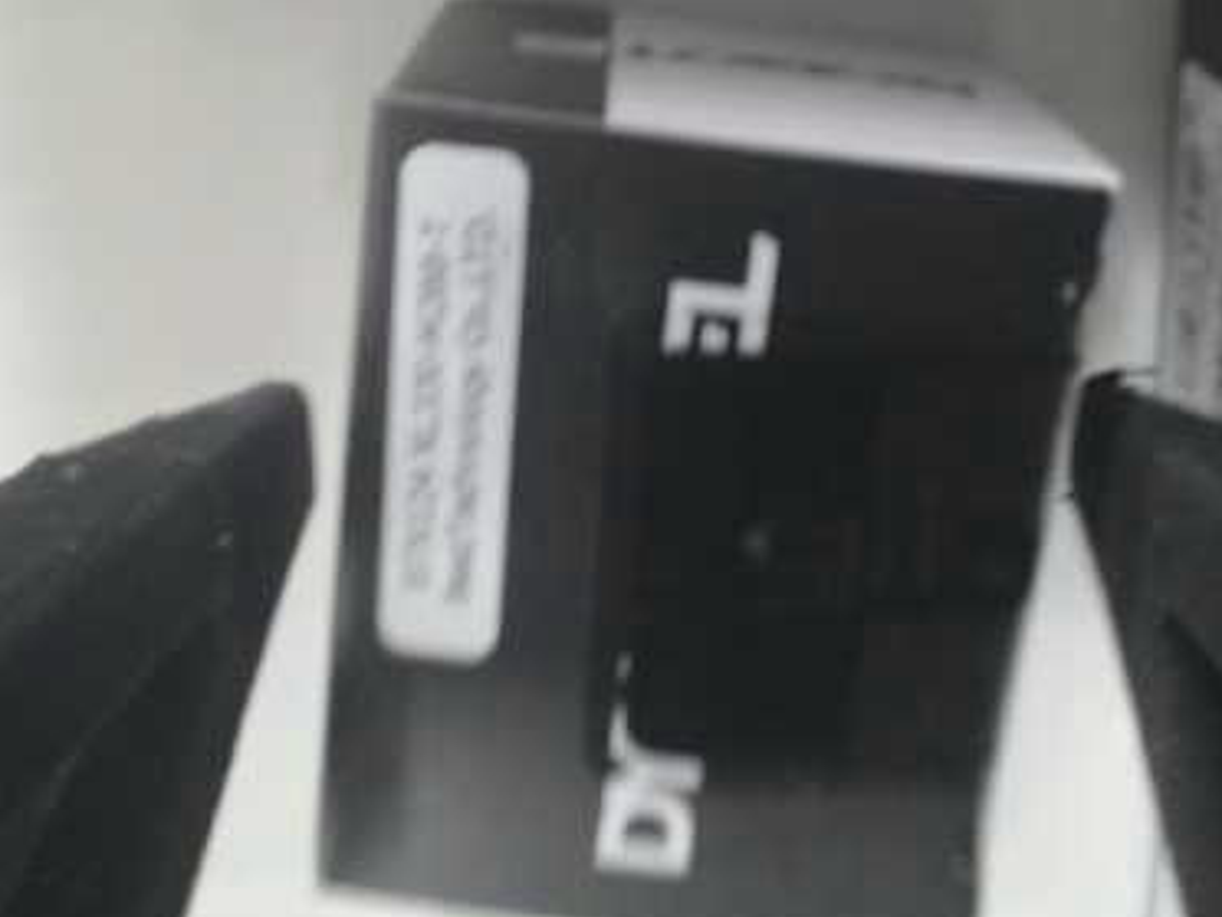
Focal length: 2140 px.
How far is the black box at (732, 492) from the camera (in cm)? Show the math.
True size ≈ 4.6 cm
Endpoints: (350, 429), (1040, 544)
Size in the image = √((1040 - 350)² + (544 - 429)²) = 700 px
Depth = focal length · true size / size in the image = 2140 · 4.6 / 700 = 14.1 cm
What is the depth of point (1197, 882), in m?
0.133
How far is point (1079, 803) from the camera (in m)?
0.210
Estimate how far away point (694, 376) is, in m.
0.137
